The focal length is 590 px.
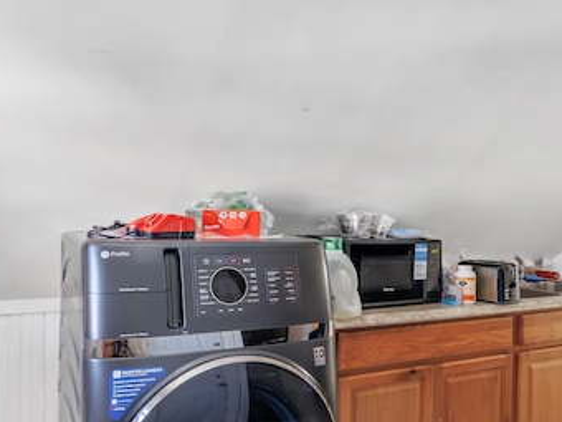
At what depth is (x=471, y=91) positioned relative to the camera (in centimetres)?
213

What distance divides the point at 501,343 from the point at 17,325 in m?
1.86

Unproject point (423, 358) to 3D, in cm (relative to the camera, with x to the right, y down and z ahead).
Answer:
(53, 55, 213)

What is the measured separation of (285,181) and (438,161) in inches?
25.2

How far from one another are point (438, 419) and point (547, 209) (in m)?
1.31

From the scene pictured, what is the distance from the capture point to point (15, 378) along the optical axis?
7.77 ft

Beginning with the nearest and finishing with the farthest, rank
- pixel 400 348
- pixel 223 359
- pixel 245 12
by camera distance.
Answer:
pixel 223 359 → pixel 245 12 → pixel 400 348

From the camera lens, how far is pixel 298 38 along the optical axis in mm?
1832

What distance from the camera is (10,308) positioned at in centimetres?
236

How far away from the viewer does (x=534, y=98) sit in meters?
2.22

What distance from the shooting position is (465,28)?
6.20 feet

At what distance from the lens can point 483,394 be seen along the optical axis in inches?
88.0

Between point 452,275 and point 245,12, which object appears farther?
point 452,275

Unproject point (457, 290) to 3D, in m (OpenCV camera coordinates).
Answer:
(0.74, 0.33, 2.40)

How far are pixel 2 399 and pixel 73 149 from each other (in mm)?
1024

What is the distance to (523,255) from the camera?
3.15 meters

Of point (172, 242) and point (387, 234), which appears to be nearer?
point (172, 242)

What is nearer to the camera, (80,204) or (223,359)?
(223,359)

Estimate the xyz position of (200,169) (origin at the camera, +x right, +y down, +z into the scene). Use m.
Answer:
(-0.27, -0.14, 2.19)

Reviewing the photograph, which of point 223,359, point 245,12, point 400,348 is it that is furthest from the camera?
point 400,348

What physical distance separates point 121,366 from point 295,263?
0.47 m

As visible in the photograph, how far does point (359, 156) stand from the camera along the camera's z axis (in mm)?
2297

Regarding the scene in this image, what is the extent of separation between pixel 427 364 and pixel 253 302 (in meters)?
0.99
